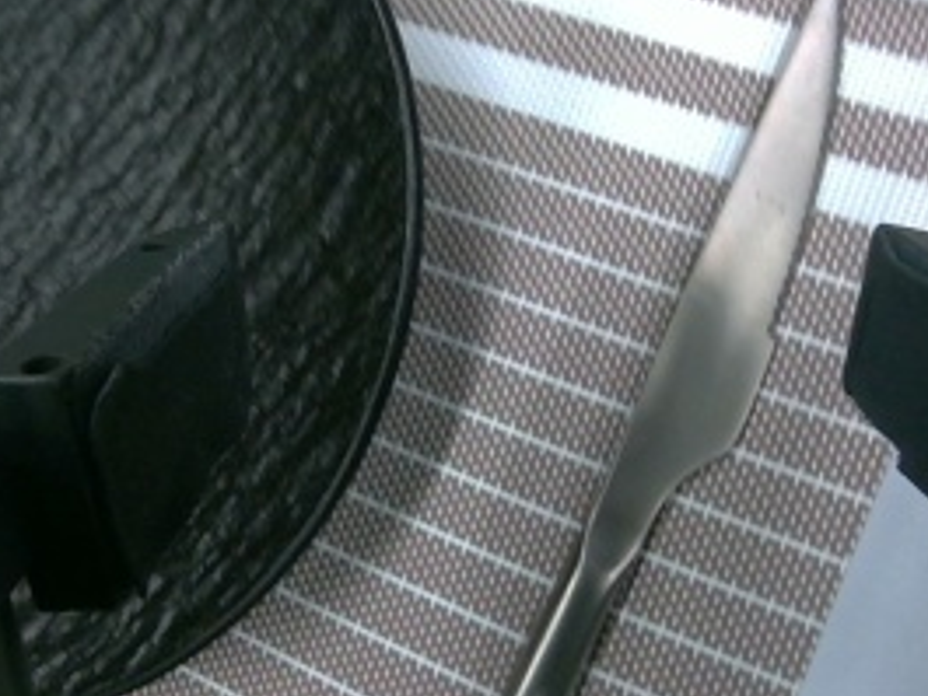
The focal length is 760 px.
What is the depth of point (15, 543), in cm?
6.7
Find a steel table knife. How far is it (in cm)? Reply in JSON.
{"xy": [723, 330], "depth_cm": 15.1}
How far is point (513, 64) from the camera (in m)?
0.163
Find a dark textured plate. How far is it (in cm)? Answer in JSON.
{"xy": [15, 138], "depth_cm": 17.6}
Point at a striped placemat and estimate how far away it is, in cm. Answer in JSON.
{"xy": [541, 173], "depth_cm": 16.0}
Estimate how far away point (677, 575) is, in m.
0.151
